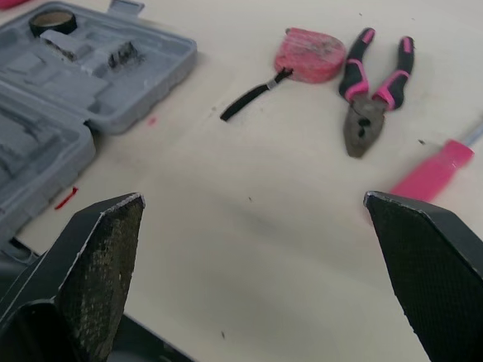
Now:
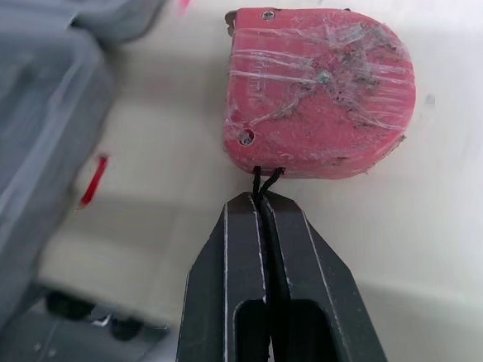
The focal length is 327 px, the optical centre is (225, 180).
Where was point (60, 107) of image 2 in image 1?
[62, 159]
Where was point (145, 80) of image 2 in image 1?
[112, 156]
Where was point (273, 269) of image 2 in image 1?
on the gripper
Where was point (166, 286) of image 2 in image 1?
hidden
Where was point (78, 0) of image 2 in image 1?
[93, 110]
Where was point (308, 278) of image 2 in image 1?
on the gripper
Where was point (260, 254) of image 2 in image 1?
on the gripper
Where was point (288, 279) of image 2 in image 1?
on the gripper
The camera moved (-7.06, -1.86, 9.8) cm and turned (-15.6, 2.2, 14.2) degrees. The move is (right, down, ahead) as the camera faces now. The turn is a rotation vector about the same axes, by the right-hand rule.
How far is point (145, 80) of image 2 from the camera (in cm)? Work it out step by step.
Match in image 1: (112, 156)
Lens distortion: small
With the camera's turn undone = (112, 156) rotated by (15.6, -2.2, -14.2) degrees = (78, 95)
Shift in x = 78 - 145 = -67 px
Pixels from centre = 78 - 225 = -147 px
Depth = (focal length · move right - pixels from centre · move ahead) / shift = (327 · (-7.06) - (-147) · 9.8) / (-67) = (-2308.62 - (-1440.6)) / (-67) = -868.02 / (-67) = 13.0 cm
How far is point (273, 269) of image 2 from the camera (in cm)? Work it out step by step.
Match in image 1: it moves with the camera, so can't triangulate
Depth ≈ 6.5 cm
